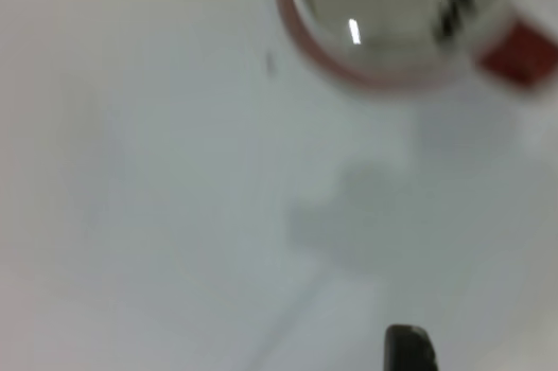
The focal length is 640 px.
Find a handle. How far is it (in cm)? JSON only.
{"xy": [528, 58], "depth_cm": 27.6}
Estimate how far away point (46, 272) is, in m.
0.323
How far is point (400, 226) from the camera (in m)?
0.308
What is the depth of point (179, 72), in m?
0.296
